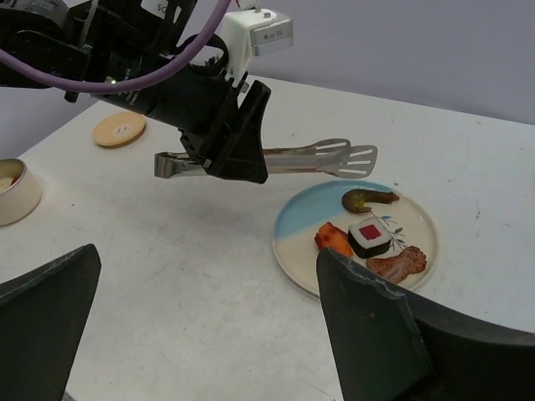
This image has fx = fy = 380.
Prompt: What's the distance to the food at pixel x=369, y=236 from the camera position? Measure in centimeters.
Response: I'd estimate 46.9 centimeters.

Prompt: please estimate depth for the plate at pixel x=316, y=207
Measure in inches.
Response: It's about 21.7 inches away.

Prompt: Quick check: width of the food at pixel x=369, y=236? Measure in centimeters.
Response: My estimate is 4.7 centimeters.

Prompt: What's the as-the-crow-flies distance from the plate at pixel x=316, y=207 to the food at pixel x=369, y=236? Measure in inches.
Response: ~4.0 inches

